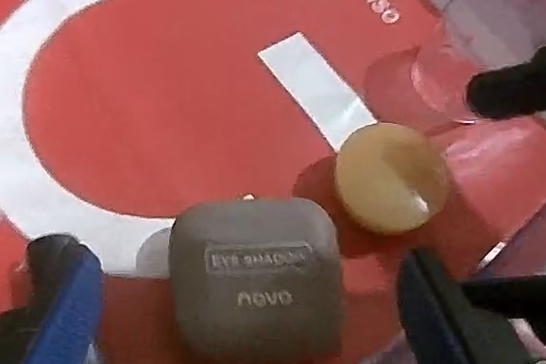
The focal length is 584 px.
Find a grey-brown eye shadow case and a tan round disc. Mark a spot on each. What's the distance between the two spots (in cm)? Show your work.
Grey-brown eye shadow case: at (251, 294), depth ~ 15.1 cm
Tan round disc: at (391, 179), depth ~ 18.0 cm
Difference in the image plane ~ 5.2 cm
Depth difference = 18.0 - 15.1 = 2.9 cm
Distance = sqrt(difference in the image plane**2 + depth difference**2) = sqrt(5.2**2 + 2.9**2) = 6.0 cm
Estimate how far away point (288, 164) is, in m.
0.198
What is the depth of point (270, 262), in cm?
15.6
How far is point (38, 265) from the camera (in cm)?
15.1
